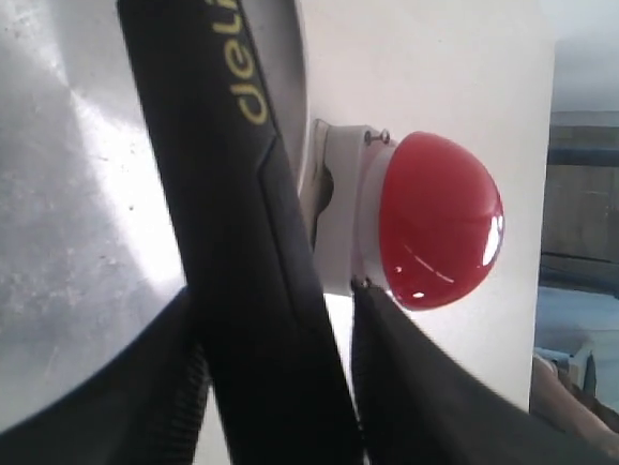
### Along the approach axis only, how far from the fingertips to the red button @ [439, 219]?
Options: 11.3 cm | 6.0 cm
11.3 cm

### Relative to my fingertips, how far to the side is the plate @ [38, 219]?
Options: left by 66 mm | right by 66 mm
left by 66 mm

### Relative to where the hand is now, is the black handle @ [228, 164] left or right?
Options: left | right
left

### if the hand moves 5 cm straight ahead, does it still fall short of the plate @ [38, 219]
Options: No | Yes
No

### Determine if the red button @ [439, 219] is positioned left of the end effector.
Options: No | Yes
No

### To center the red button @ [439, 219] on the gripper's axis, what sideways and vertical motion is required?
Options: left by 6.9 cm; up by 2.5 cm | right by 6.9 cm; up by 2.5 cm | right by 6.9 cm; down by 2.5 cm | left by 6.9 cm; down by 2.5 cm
right by 6.9 cm; down by 2.5 cm

